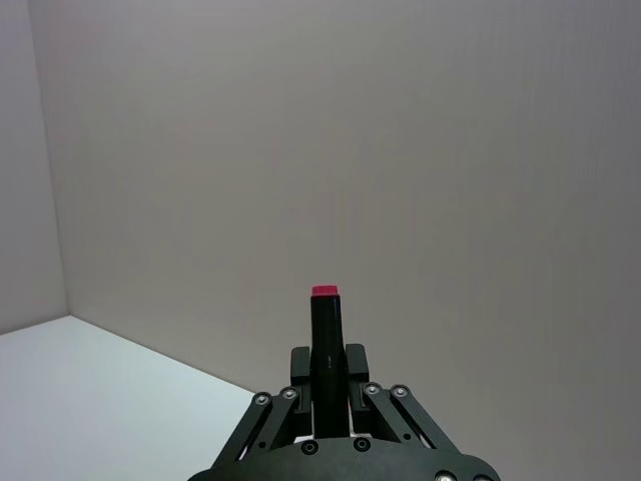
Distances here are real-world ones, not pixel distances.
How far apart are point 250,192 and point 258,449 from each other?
376mm

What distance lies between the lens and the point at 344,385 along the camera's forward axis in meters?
0.146

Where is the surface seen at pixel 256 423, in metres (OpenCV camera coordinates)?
(-0.020, 0.059, 0.127)

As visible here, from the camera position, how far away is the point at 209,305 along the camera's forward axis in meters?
0.539

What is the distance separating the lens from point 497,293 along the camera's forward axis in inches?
13.10

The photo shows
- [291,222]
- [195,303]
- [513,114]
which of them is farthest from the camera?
[195,303]

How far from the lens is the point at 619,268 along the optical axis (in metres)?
0.282

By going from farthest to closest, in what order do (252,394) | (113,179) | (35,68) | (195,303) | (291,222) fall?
1. (35,68)
2. (113,179)
3. (195,303)
4. (252,394)
5. (291,222)

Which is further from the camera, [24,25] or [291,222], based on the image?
[24,25]

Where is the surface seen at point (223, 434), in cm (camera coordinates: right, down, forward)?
(-10.6, 21.8, 44.2)

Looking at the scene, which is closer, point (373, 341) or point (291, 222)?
point (373, 341)

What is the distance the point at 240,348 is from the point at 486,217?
0.348 meters

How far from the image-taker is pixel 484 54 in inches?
12.14

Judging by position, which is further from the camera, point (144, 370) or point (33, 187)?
point (33, 187)

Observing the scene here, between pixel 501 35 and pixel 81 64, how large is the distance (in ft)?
1.974

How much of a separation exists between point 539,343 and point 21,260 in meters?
0.792

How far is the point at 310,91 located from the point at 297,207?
0.121 metres

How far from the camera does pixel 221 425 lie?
45.7 cm

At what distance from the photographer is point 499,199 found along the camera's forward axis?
32.0 cm

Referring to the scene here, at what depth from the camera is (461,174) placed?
0.333 m

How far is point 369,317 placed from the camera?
0.407 m

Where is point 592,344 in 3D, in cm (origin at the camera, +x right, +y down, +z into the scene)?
(21.0, 7.9, 29.9)

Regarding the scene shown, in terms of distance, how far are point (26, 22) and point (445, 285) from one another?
0.772m
